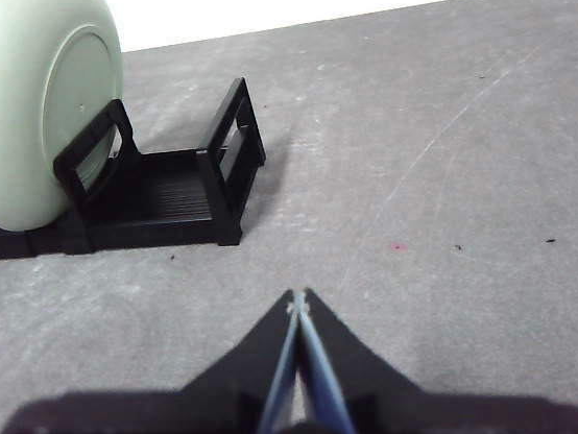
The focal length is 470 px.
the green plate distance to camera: 289 millimeters
